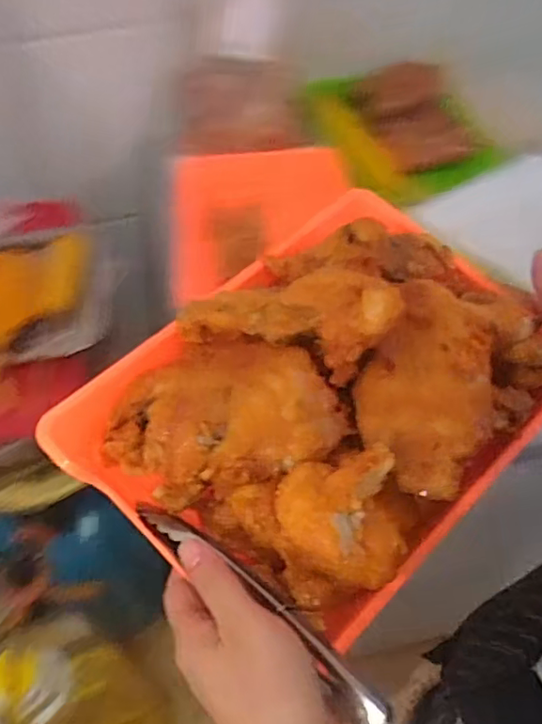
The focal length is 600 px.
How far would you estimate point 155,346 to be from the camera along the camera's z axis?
0.38m

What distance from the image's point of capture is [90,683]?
1.16 meters

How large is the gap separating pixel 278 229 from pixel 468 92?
0.41 m

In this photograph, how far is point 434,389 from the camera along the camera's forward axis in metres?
0.34

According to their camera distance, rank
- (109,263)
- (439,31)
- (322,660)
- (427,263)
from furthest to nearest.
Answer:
1. (439,31)
2. (109,263)
3. (427,263)
4. (322,660)

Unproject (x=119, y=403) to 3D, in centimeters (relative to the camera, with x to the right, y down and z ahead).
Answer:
(-9.3, 2.6, 36.8)

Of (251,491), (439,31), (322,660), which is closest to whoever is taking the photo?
(322,660)

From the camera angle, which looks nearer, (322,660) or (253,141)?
(322,660)

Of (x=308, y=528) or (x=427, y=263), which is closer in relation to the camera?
(x=308, y=528)

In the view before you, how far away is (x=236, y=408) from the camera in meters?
0.33

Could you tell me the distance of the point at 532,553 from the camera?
2.695 ft

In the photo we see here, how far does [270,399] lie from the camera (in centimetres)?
33.1

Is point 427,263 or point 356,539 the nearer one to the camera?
point 356,539

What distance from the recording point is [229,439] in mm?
326

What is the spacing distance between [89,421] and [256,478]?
11.0 cm

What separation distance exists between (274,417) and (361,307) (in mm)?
75

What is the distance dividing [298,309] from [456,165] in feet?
1.93

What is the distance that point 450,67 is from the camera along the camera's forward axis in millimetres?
946

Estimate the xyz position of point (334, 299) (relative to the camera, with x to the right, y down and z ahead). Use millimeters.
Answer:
(35, -34, 336)

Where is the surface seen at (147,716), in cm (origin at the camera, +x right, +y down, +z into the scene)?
(-24.6, 70.9, 117.0)

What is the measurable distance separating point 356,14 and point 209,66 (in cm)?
28.2

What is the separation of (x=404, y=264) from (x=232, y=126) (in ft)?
1.86

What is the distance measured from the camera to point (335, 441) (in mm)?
331
